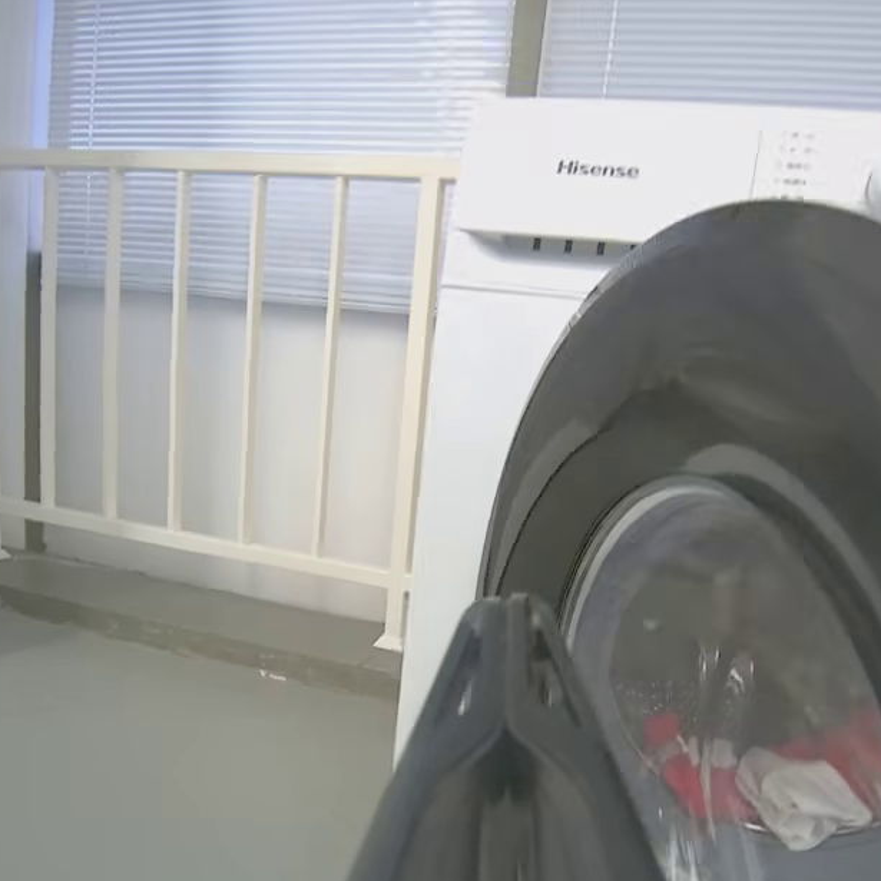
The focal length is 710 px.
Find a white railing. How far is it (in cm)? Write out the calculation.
Pixel: (66, 162)
Opposite edges: (167, 547), (213, 152)
Size in the image = √((213 - 167)² + (547 - 152)²) = 398 px
Actual size ≈ 73.6 cm
Depth = focal length · actual size / size in the image = 710 · 73.6 / 398 = 131.3 cm
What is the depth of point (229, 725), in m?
1.182
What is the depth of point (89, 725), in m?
1.128
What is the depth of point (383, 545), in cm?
131.6
